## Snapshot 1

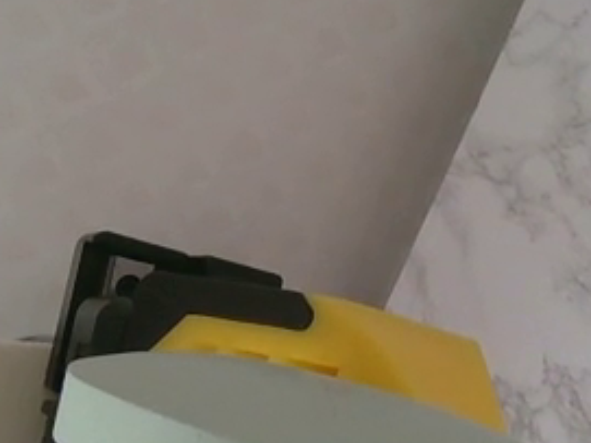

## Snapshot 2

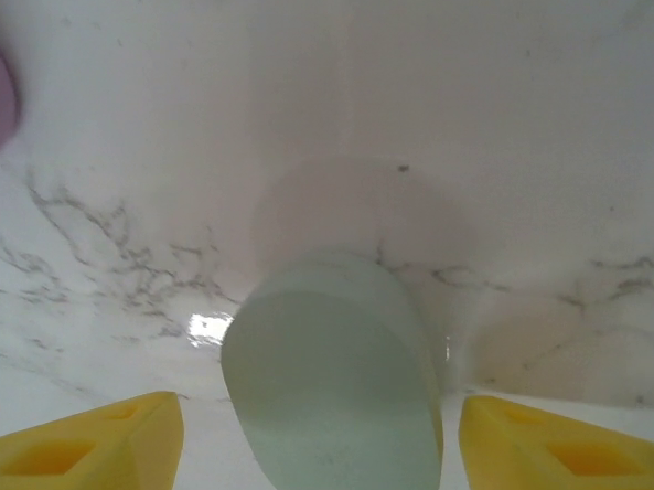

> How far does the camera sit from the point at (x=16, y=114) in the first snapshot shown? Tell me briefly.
It's about 64.1 centimeters away.
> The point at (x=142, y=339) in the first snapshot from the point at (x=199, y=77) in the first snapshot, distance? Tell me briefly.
It comes to 55.4 centimeters.
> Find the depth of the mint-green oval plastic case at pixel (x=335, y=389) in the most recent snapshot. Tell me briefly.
8.1 centimeters or so.
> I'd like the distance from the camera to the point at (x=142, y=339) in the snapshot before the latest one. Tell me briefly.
Close to 14.9 centimeters.
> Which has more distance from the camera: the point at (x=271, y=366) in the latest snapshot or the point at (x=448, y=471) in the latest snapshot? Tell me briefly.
It's the point at (x=448, y=471) in the latest snapshot.
